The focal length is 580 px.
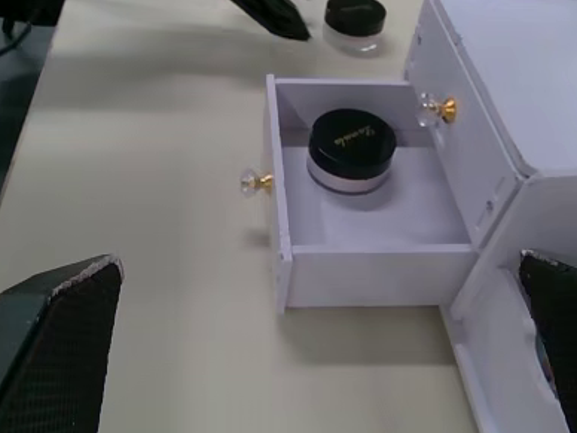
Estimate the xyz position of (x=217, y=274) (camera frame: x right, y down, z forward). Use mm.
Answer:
(-39, 33, 330)

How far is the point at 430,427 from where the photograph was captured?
0.937ft

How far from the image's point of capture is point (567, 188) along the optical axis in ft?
0.79

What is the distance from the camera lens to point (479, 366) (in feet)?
0.95

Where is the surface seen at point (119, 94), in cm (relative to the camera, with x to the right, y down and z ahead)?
(-12.2, -8.9, 42.3)

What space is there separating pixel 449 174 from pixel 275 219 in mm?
95

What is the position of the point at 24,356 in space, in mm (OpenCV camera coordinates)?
(-29, 16, 64)

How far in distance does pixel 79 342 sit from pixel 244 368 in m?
0.22

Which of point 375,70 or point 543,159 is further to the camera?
point 375,70

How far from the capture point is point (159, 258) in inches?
13.10

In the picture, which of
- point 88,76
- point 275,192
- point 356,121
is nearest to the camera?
point 275,192

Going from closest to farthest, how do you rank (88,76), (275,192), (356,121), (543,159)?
1. (543,159)
2. (275,192)
3. (356,121)
4. (88,76)

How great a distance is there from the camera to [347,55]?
48.9 cm

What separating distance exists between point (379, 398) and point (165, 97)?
0.26 metres

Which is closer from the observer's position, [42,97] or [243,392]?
[243,392]

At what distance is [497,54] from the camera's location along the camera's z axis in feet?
0.97

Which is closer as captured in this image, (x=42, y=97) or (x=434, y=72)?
(x=434, y=72)

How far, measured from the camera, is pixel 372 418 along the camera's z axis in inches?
11.21

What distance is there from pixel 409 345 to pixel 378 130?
0.13 meters

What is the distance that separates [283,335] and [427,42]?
0.18m

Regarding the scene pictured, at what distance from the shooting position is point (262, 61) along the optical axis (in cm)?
46.8

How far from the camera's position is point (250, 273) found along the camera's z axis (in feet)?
1.09

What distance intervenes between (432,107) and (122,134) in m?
0.21
